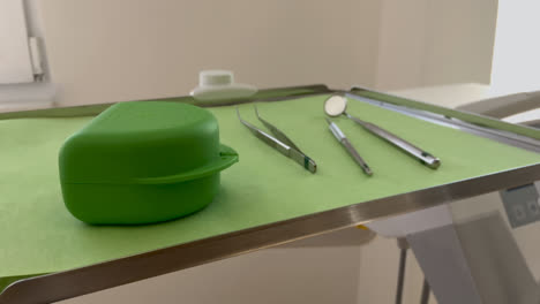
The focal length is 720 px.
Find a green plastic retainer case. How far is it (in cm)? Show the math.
Position in the image: (142, 164)
Endpoints: (61, 182), (230, 147)
Apparent size = sqrt((230 - 61)^2 + (182 - 147)^2) = 173 px
Real size: about 8.3 cm
Distance from the camera = focal length * real size / apparent size = 720 * 8.3 / 173 = 34.5 cm
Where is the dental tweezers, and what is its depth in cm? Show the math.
Position in the image: (279, 142)
Endpoints: (237, 109), (316, 169)
Apparent size = sqrt((316 - 237)^2 + (169 - 109)^2) = 99 px
Real size: about 6.0 cm
Distance from the camera = focal length * real size / apparent size = 720 * 6.0 / 99 = 43.6 cm
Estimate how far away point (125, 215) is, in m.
0.346
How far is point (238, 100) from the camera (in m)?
0.564
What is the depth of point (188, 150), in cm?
35.0
